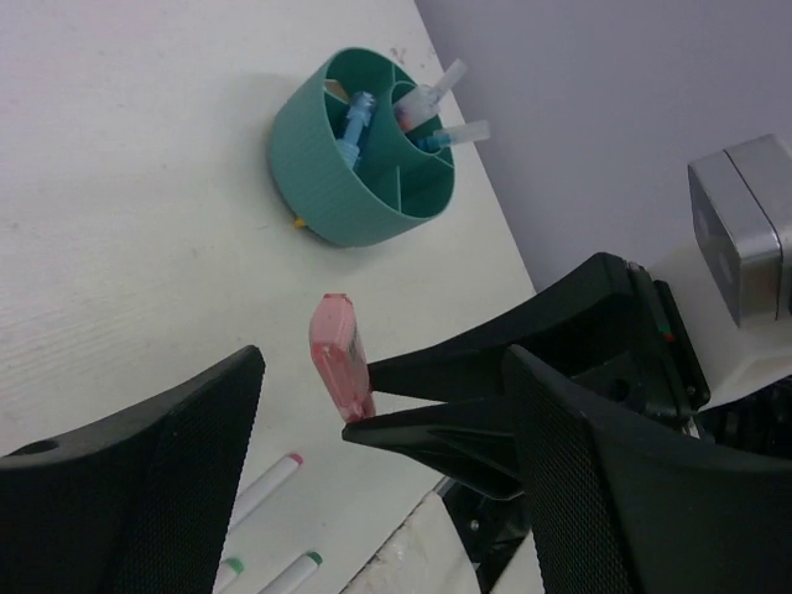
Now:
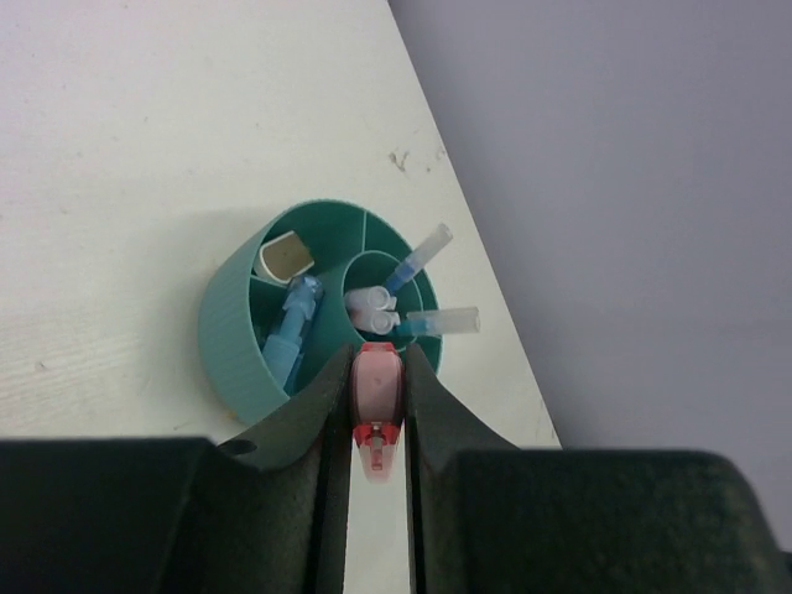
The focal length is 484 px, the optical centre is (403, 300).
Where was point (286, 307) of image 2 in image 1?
[349, 116]
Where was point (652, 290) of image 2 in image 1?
[614, 161]
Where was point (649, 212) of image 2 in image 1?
[609, 93]
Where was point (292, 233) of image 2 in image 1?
[337, 81]
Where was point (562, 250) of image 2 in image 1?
[538, 136]
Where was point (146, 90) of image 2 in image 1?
out of view
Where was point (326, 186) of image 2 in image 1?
hidden
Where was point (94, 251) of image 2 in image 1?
[186, 89]
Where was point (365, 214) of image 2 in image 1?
[393, 66]
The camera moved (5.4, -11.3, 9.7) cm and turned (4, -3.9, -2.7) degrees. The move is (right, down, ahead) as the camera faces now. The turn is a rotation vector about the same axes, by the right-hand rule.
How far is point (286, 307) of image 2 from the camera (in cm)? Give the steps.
Match in image 1: (349, 116)
Lens distortion: small
Corrected for the turn = (349, 116) rotated by (-4, 3.9, 2.7) degrees = (391, 153)
Shift in y = 153 - 307 = -154 px
Pixels from centre = 153 - 300 = -147 px
Depth = (focal length * move down - pixels from centre * move ahead) / shift = (484 * (-11.3) - (-147) * 9.7) / (-154) = (-5469.2 - (-1425.9)) / (-154) = -4043.3 / (-154) = 26.3 cm
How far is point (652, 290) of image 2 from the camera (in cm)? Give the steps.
Match in image 1: (614, 161)
Lens distortion: small
Corrected for the turn = (614, 161) rotated by (-4, 3.9, 2.7) degrees = (656, 204)
Shift in y = 204 - 290 = -86 px
Pixels from centre = 204 - 300 = -96 px
Depth = (focal length * move down - pixels from centre * move ahead) / shift = (484 * (-11.3) - (-96) * 9.7) / (-86) = (-5469.2 - (-931.2)) / (-86) = -4538 / (-86) = 52.8 cm
